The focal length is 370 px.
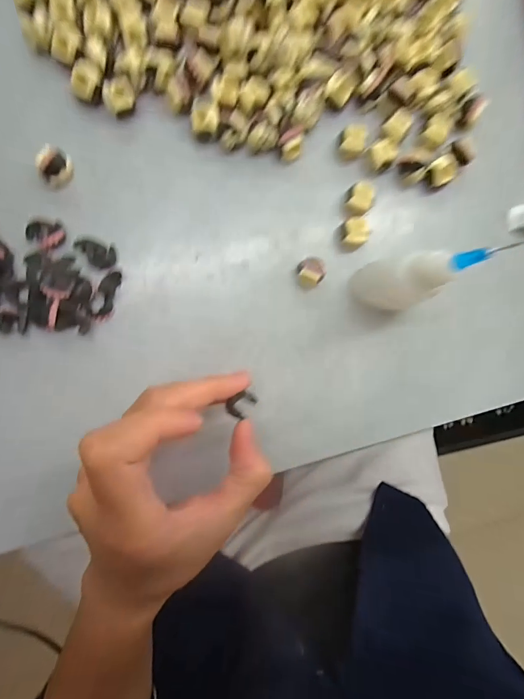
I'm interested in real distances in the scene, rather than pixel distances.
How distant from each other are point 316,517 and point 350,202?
0.306 metres

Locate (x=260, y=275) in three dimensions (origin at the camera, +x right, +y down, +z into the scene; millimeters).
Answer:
(-1, -44, 219)

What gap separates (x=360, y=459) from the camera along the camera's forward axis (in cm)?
41.0

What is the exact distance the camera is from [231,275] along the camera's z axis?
21.6cm

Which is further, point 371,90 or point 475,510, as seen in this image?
point 475,510

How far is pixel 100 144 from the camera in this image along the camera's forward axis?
20.3 cm

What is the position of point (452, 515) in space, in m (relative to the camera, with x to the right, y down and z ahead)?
(0.575, 0.502, 1.133)

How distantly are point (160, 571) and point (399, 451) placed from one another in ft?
1.052

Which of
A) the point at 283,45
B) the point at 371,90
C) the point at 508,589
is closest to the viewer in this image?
the point at 283,45

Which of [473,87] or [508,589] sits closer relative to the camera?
[473,87]

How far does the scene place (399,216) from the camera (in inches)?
9.01

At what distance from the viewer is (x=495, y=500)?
1.115m

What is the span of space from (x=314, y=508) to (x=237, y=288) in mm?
273

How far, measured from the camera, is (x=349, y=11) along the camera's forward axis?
0.206m

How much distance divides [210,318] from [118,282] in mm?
55

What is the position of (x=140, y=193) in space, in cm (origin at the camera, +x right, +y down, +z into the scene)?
(-6.9, -8.9, 20.9)

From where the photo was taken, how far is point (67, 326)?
199 mm

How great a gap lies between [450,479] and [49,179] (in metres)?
1.295

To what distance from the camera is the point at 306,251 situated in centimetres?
22.0

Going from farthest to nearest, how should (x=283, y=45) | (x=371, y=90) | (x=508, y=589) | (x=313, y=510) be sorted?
(x=508, y=589) → (x=313, y=510) → (x=371, y=90) → (x=283, y=45)

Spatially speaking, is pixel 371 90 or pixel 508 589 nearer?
pixel 371 90

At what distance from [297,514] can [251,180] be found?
323 mm

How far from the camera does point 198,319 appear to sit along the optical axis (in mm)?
215
